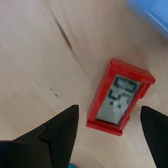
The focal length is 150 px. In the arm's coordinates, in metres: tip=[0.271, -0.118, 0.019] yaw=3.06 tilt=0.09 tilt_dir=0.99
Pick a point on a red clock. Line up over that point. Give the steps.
Red clock: at (120, 97)
Spot straight below the gripper: (108, 99)
Offset right in the picture ≈ 0.010 m
Offset up in the picture ≈ 0.001 m
Picture right, in the arm's axes = (cos(yaw), sin(yaw)) = (cos(3.06), sin(3.06)) = (-0.997, 0.082)
Picture up, in the arm's axes = (-sin(yaw), cos(yaw)) = (-0.082, -0.997)
Move = offset right × picture right + offset up × picture up = 0.010 × (-0.997, 0.082) + 0.001 × (-0.082, -0.997) = (-0.010, 0.000) m
Goal = tip + move = (0.271, -0.118) + (-0.010, 0.000) = (0.261, -0.118) m
Distance to move = √((-0.010)² + 0.000²) = 0.010 m
Lined up to begin with (within 0.02 m)? 0.010 < 0.02, so yes
